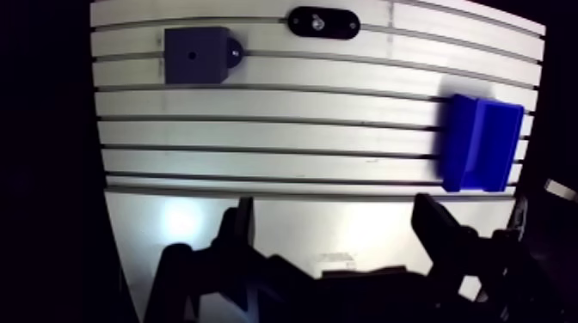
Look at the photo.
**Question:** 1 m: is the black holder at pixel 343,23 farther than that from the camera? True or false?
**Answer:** False.

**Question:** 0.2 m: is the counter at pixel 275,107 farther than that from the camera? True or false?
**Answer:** True.

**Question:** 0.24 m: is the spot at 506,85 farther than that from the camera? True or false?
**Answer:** True.

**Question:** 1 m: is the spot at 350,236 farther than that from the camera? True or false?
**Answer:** False.

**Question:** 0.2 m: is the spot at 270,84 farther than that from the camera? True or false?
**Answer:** True.

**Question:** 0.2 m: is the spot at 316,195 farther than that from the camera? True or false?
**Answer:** True.

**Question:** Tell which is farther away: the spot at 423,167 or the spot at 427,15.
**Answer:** spot at 423,167

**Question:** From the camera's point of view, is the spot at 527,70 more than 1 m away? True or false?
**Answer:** False.

